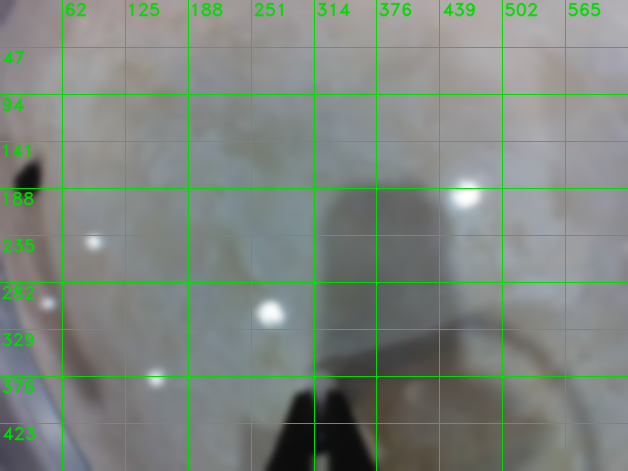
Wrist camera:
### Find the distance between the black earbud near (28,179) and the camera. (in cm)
16.0 centimeters

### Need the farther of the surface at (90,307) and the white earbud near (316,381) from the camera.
the surface at (90,307)

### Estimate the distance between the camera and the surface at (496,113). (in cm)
8.7 centimeters

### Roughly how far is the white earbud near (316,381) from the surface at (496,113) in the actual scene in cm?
10.1 centimeters

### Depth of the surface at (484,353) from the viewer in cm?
9.0 centimeters

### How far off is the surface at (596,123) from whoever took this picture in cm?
7.6 centimeters

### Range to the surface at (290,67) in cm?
10.8 centimeters

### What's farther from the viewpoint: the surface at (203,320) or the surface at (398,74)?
the surface at (203,320)

